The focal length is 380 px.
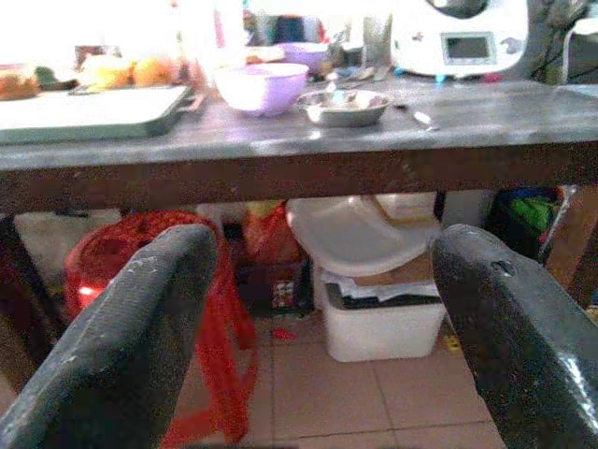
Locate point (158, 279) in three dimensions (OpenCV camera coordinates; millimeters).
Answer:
(-26, 10, 69)

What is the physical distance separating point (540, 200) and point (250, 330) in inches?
35.69

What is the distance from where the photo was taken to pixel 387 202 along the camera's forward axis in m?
1.142

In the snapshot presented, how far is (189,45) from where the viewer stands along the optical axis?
2.512 feet

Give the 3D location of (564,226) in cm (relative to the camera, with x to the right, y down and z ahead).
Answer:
(45.7, 0.2, 65.5)

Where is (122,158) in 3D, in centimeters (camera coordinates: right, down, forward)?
(-22.0, -8.2, 46.0)

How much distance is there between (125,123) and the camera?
1.591 ft

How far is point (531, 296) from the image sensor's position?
2.58 inches

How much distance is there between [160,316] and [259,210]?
1036 mm

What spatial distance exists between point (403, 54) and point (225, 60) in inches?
16.42

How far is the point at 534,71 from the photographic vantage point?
42.77 inches

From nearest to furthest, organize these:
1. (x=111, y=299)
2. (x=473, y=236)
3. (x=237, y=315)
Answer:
(x=111, y=299) → (x=473, y=236) → (x=237, y=315)

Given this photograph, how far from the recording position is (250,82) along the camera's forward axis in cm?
52.7

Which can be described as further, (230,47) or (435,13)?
(435,13)

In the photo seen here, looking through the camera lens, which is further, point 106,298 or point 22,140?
point 22,140

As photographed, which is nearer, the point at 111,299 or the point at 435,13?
the point at 111,299

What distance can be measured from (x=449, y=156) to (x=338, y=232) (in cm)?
58.9

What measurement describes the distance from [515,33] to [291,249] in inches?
30.21

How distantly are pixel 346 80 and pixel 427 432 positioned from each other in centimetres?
83.8

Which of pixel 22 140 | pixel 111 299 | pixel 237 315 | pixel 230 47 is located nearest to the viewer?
pixel 111 299

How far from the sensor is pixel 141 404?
0.061m

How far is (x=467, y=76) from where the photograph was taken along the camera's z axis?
834 mm

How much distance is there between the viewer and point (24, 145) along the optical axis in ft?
1.572
